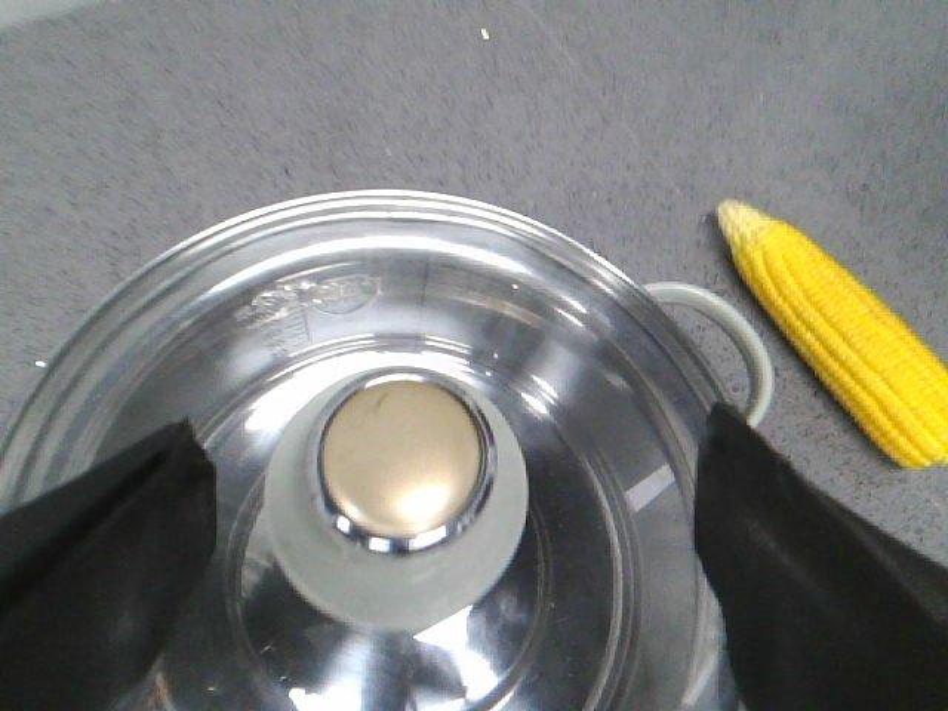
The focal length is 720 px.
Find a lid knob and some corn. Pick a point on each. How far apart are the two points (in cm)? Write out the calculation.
Lid knob: at (400, 467), depth ≈ 16.7 cm
Corn: at (877, 366), depth ≈ 38.1 cm
Difference in the image plane ≈ 22.7 cm
Depth difference = 38.1 − 16.7 = 21.4 cm
Total distance = √(difference in the image plane² + depth difference²) = √(22.7² + 21.4²) = 31.2 cm
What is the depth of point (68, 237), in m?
0.410
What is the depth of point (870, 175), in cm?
50.0
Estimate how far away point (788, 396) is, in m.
0.414
